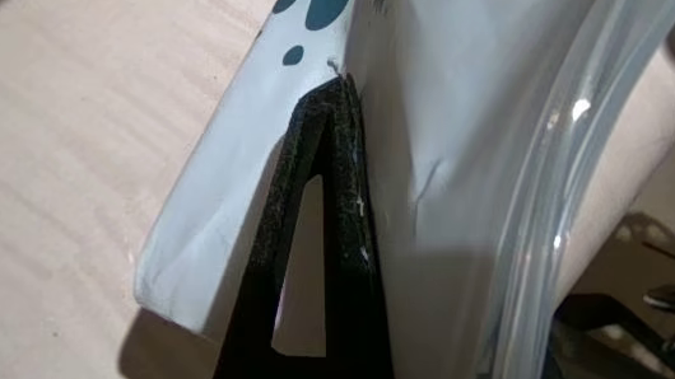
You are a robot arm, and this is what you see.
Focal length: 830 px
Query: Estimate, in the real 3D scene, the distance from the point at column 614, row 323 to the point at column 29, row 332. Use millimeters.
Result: 764
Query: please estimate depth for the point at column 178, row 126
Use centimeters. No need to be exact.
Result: 26
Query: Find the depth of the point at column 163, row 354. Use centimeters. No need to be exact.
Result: 24
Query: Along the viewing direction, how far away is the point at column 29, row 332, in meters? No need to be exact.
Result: 0.24
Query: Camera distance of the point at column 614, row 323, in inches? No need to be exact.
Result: 35
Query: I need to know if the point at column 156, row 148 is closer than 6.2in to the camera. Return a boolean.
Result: false
